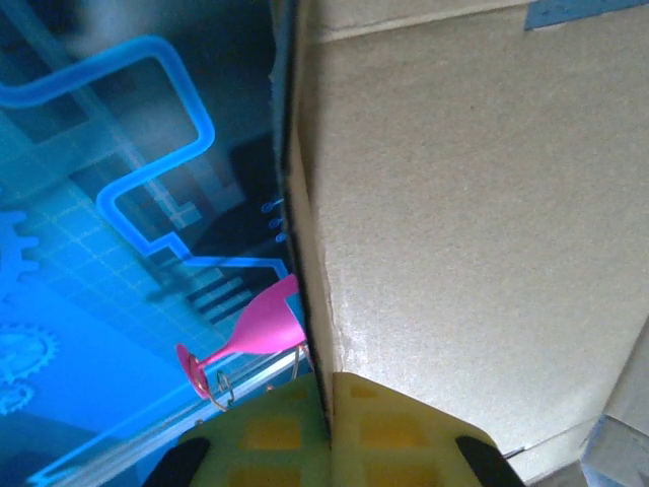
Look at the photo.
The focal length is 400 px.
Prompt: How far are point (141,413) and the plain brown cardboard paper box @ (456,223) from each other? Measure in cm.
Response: About 84.7 cm apart.

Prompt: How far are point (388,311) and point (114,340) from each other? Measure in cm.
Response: About 59.6 cm apart.

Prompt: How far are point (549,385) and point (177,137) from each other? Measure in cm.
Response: About 39.1 cm apart.

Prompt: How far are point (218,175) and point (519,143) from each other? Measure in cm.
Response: About 41.9 cm apart.

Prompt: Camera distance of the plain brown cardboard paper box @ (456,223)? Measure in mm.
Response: 104 mm or so.

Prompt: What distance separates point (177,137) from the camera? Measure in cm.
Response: About 41.3 cm.

